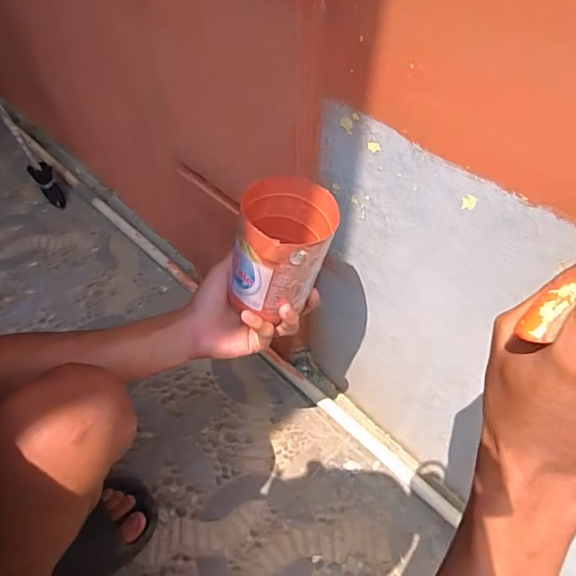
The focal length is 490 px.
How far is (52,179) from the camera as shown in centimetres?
107.0

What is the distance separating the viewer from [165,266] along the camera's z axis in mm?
974

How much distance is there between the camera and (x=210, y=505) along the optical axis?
2.483 feet

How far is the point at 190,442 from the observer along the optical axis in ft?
2.63

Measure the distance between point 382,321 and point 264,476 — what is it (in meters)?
0.33

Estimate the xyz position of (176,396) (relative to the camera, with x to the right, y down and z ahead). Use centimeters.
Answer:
(-18.9, 18.2, 84.2)

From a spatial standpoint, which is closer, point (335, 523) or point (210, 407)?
point (335, 523)

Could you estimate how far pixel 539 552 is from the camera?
0.25 m

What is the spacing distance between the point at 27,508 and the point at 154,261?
0.65m

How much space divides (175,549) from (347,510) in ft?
0.84

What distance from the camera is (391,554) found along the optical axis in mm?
730

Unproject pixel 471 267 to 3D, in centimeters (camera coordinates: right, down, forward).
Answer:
(17.1, -2.0, 45.9)

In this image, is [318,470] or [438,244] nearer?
[438,244]

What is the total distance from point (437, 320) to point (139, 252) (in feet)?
2.19

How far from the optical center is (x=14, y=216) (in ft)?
3.53

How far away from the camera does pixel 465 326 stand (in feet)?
1.70

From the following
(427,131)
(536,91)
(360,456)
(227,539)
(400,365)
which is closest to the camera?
(536,91)

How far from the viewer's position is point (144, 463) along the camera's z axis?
0.78m

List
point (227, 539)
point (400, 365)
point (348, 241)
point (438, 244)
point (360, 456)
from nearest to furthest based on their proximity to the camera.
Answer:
point (438, 244) → point (348, 241) → point (400, 365) → point (227, 539) → point (360, 456)

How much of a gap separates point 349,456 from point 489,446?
57.2cm

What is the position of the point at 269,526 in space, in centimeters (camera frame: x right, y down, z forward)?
(-2.7, 34.6, 74.2)

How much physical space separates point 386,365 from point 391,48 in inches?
16.88

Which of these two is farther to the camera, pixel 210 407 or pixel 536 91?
pixel 210 407
